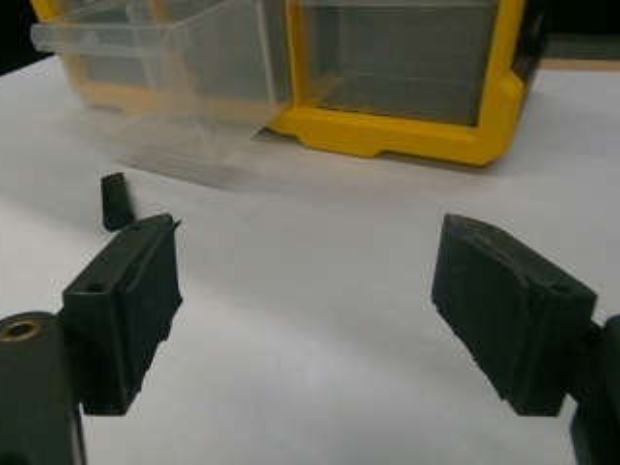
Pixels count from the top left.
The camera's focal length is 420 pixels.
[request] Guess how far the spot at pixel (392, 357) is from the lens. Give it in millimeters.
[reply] The camera is 165 mm from the spot at pixel (392, 357).
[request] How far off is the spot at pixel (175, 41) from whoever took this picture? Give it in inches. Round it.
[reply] Approximately 8 in.
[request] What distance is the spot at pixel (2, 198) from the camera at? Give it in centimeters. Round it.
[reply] I'd estimate 28 cm.
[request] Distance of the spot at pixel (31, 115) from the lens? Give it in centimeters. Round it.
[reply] Depth: 41 cm.
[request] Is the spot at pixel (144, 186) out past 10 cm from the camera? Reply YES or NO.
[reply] YES
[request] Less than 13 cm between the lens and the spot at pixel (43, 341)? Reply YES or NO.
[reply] YES
